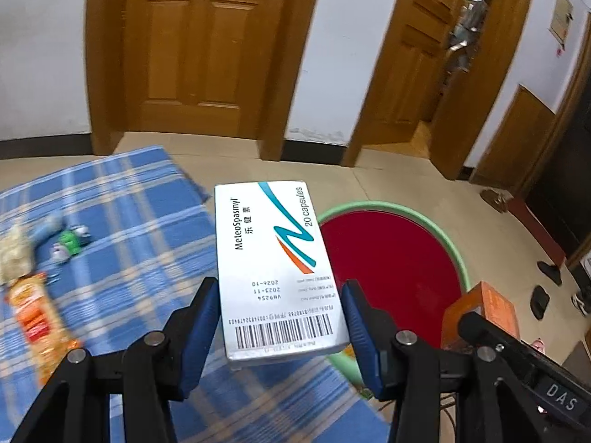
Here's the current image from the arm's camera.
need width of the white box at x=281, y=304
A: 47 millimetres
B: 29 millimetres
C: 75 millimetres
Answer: A: 47 millimetres
